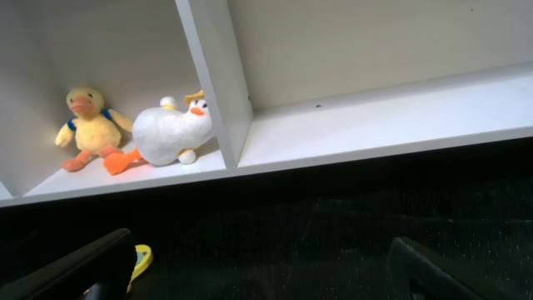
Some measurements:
- Between the yellow duck plush at x=93, y=128 and the white divider at x=204, y=13, which lies closer to the gripper fingers? Answer in a sentence.
- Checking the yellow duck plush at x=93, y=128 against the white divider at x=204, y=13, the one nearer my gripper is the white divider.
- How far is the white duck plush at x=171, y=132 from my fingertips? Answer in a sentence.
- Distance from the claw tips to the white duck plush at x=171, y=132 is estimated at 10.5 inches.
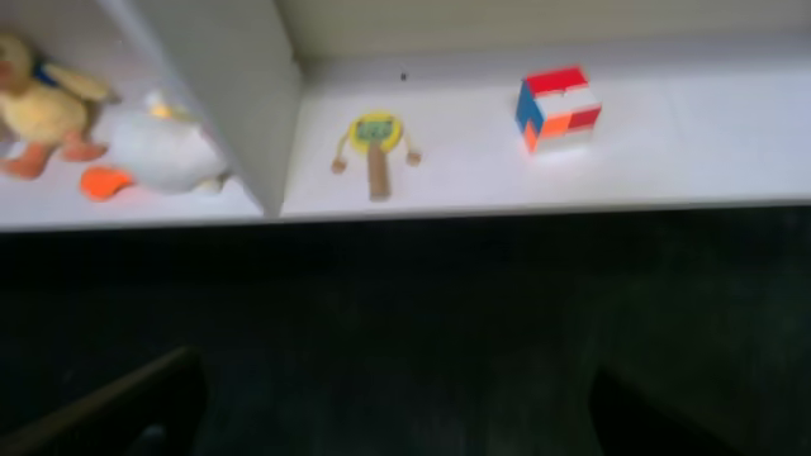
- How far is the puzzle cube from my fingertips? Answer in a sentence.
- Distance from the claw tips to the puzzle cube is estimated at 11.9 inches.
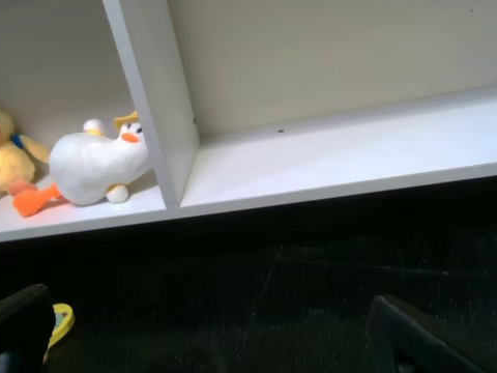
- How far is the divider at x=139, y=17 from my fingertips? Answer in a sentence.
- Distance from the claw tips to the divider at x=139, y=17 is estimated at 10.3 inches.
